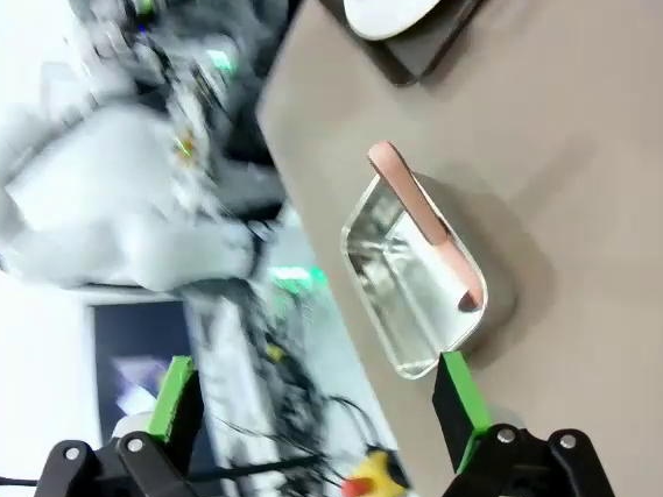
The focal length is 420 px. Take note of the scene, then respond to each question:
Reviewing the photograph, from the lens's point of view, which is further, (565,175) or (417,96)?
(417,96)

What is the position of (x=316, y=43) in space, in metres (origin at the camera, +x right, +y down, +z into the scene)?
(-0.025, -0.349, 0.663)

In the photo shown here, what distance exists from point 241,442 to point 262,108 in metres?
0.911

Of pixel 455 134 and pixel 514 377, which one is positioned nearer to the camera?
pixel 514 377

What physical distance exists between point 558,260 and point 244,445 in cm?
107.8

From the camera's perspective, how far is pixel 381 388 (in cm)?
47.2

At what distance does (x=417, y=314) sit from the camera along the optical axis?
421 millimetres

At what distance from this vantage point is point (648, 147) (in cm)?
23.1

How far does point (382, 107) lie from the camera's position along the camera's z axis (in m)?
0.501

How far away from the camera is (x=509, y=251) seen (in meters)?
0.338

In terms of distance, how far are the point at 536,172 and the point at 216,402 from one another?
51.20 inches

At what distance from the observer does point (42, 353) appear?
1.575 m

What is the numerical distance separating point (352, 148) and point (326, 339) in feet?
1.440

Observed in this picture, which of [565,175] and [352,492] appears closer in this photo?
[565,175]

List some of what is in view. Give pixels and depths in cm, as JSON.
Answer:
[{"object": "pan", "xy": [404, 275], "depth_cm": 44.8}, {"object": "bench", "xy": [602, 147], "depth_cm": 26.5}]

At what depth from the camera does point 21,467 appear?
1331 millimetres

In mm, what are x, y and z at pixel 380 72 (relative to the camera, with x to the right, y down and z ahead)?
(63, -226, 510)

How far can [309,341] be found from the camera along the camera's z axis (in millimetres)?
915
